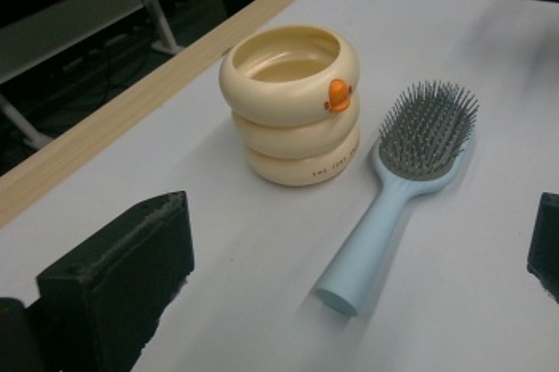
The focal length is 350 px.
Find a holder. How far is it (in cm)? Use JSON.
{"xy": [292, 102], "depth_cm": 22.7}
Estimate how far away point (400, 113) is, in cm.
30.4
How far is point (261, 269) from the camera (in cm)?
25.1
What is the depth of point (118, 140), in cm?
35.2
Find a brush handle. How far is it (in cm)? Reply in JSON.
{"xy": [367, 253], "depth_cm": 22.6}
